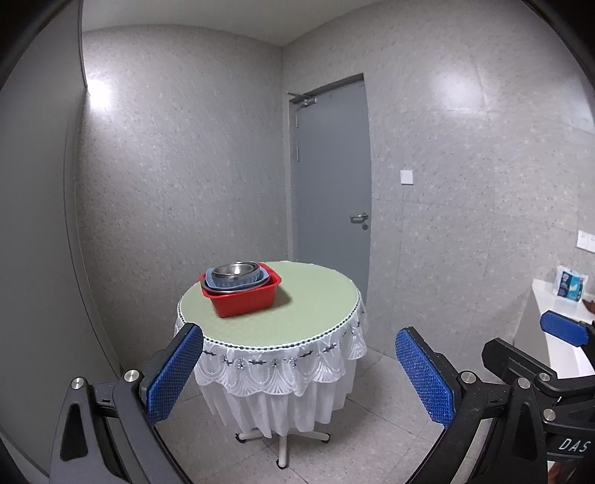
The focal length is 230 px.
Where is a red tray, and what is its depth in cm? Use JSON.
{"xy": [259, 298], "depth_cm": 65.5}
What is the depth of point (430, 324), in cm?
135.1
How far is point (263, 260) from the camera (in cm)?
211.5
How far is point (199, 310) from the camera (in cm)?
66.8
